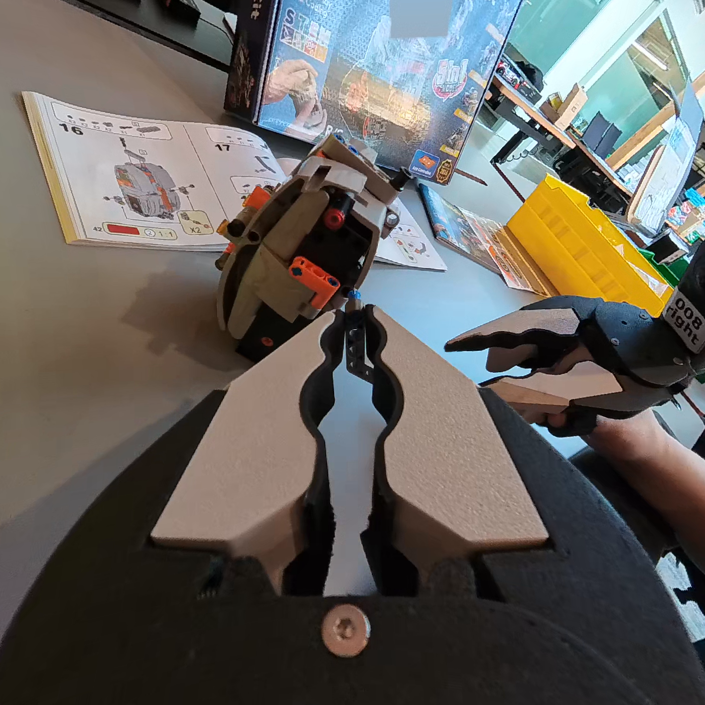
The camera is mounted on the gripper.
how much deeper in the frame is the spot at pixel (35, 167) than the spot at pixel (4, 670)
Answer:
Close to 18 centimeters.
Has the spot at pixel (359, 328) got more than 20 centimeters of space between it and the camera?
Answer:
nope
Is it the spot at pixel (210, 696) or the spot at pixel (134, 45) that's farther from the camera?
Answer:
That's the spot at pixel (134, 45).
Tell me how far into the scene the spot at pixel (518, 676) sits, measured from the camera.
Answer:
About 5 centimeters.
Checking: how far is the spot at pixel (518, 676) from the spot at pixel (134, 45)?
Answer:
roughly 49 centimeters
